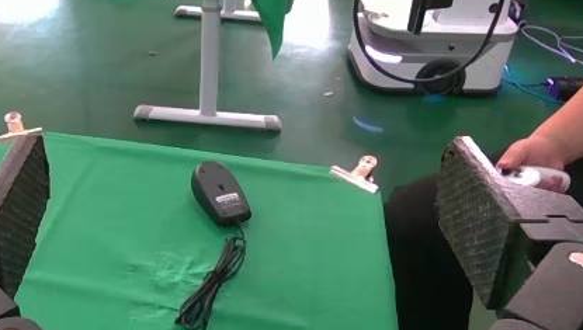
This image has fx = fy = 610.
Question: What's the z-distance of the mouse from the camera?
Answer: 2.7 ft.

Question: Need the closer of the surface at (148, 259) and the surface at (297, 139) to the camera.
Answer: The surface at (148, 259).

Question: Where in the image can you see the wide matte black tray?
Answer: I don't see the wide matte black tray anywhere in the frame.

